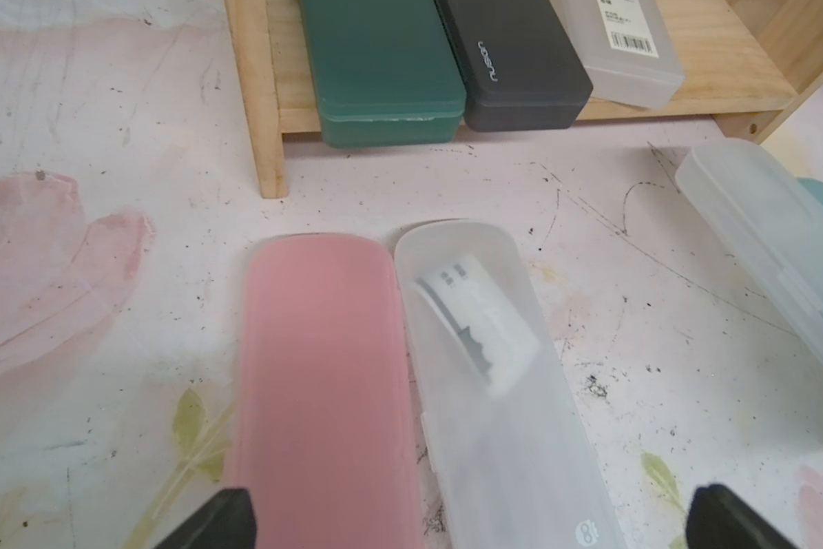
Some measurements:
Query: Before grasping the barcode label near (620, 7), does the gripper need to go left?
Result: No.
Query: What is the forward (approach-axis) distance from the jaw tips to the green case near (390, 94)? Roughly is fine.
Result: 6 in.
Query: Suppose you drive the end effector forward by 4.4 in. Would you still come up short of the barcode label near (620, 7)?
Result: Yes.
Query: The green case: does the gripper go up or down in its camera picture to point straight at it?
Result: Up.
Query: Which way should I jog the tool to line it up with the green case, left or right?
Result: Left.
